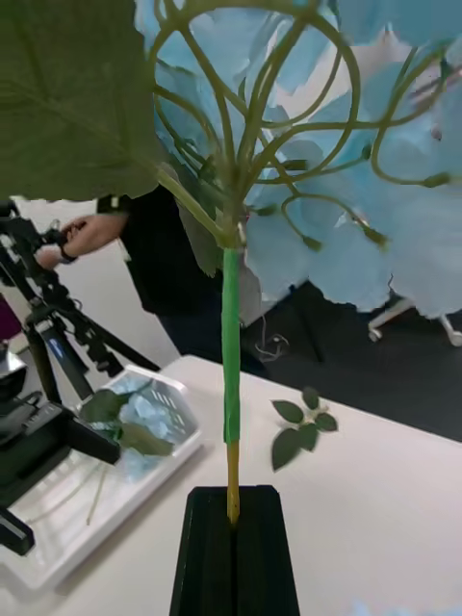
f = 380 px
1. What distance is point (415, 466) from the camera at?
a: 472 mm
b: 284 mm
a
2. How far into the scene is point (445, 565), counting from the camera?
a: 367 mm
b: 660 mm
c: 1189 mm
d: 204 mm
a
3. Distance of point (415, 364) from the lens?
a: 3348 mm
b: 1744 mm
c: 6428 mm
b
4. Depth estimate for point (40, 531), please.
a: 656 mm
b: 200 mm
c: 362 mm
a
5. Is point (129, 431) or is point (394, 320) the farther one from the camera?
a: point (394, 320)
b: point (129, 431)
a
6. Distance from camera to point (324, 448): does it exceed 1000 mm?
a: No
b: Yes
a
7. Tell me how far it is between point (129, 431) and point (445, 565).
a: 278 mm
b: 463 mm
b
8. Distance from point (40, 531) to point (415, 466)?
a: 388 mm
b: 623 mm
b
